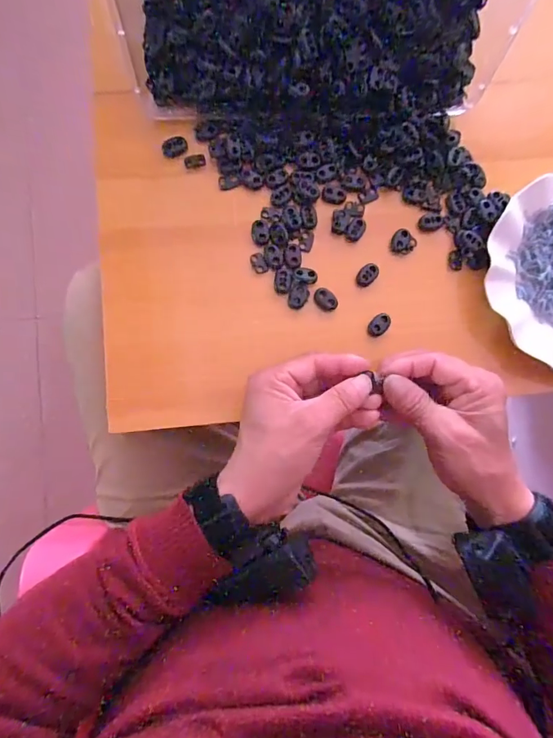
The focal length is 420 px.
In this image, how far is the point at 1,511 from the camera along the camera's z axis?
0.808 meters

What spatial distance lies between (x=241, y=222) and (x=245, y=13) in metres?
0.156

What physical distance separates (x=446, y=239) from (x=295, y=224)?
0.456 ft

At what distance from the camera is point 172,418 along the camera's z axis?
36.5 centimetres

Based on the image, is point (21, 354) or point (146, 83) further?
point (21, 354)

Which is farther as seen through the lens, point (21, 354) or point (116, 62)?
point (21, 354)

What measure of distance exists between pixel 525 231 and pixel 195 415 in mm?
333

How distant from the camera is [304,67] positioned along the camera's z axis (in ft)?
1.144

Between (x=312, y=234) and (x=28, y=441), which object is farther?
(x=28, y=441)

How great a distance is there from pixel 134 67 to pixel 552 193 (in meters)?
0.374

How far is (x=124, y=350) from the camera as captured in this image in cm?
35.0

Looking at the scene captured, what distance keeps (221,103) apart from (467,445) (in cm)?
33.9

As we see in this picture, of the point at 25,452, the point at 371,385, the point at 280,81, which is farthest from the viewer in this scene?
the point at 25,452

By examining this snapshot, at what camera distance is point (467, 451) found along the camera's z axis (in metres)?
0.292

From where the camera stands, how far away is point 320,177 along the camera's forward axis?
0.375 meters

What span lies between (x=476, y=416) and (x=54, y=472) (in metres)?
0.833

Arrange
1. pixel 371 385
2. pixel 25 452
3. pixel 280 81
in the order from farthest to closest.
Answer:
pixel 25 452 → pixel 280 81 → pixel 371 385

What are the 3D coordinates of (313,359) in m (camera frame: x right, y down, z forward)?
(0.027, -0.007, 0.308)

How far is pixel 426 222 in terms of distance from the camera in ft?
1.257

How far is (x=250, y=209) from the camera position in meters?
0.371

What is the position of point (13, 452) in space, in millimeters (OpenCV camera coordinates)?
(-513, 163, 824)

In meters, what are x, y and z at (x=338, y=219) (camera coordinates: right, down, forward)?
(0.055, -0.132, 0.372)

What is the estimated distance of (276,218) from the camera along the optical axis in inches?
14.52
